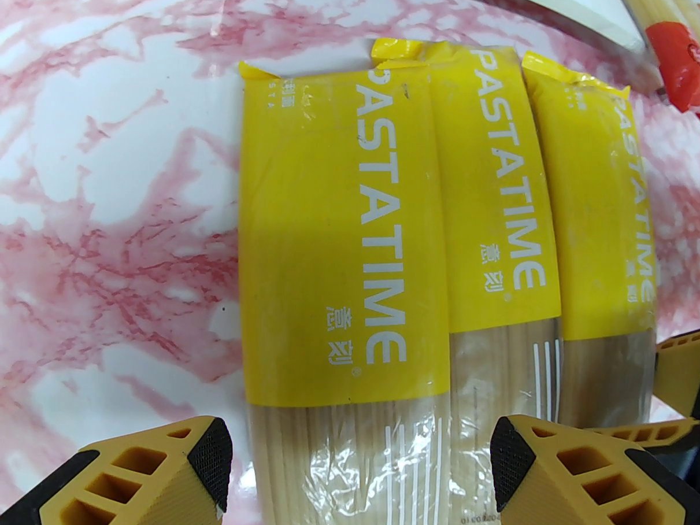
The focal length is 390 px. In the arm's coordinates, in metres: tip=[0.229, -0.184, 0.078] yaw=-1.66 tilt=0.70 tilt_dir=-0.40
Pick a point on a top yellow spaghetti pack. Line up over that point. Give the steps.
Top yellow spaghetti pack: pixel (584, 118)
Spot straight below the gripper: (306, 394)
Error right in the image ≈ 0.140 m
Error up in the image ≈ 0.129 m
Image right, in the arm's axes = (cos(yaw), sin(yaw)) = (cos(-1.66), sin(-1.66)) = (-0.089, -0.996)
Image up, in the arm's axes = (-sin(yaw), cos(yaw)) = (0.996, -0.089)
Move = error right * image right + error up * image up = 0.140 * (-0.089, -0.996) + 0.129 * (0.996, -0.089) = (0.116, -0.151) m
New position = tip + move = (0.229, -0.184) + (0.116, -0.151) = (0.345, -0.335) m
Length of the move = sqrt(0.116^2 + (-0.151)^2) = 0.190 m
Lined up before moving (within 0.02 m)? 0.190 >= 0.02, so no
